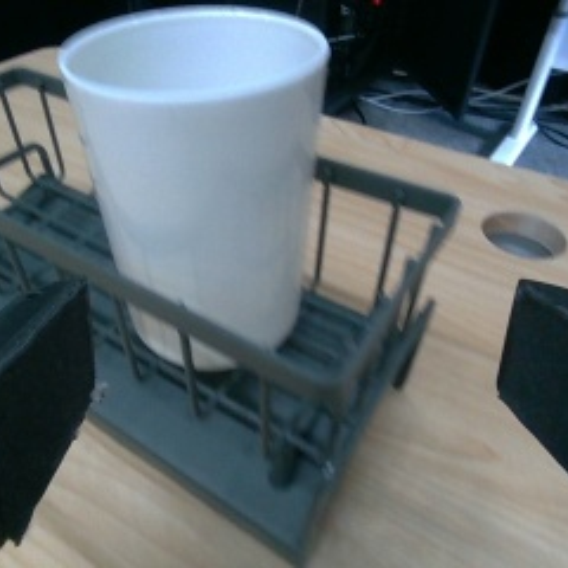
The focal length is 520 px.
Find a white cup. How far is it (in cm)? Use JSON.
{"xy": [230, 55], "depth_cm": 17.1}
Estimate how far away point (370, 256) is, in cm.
30.5
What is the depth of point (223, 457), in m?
0.19
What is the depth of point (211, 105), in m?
0.12
